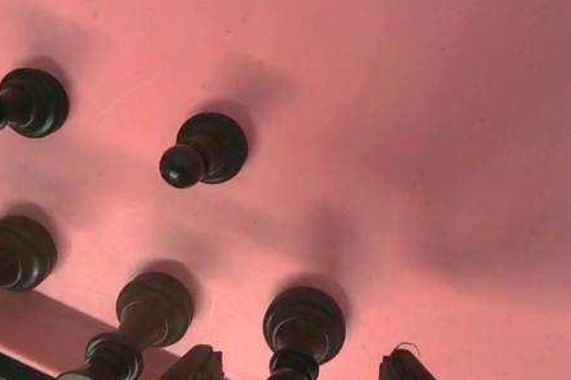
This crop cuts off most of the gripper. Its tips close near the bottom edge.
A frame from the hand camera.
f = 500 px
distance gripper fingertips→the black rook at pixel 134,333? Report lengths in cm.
~3.9 cm
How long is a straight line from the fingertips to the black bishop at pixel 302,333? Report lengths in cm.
~1.5 cm
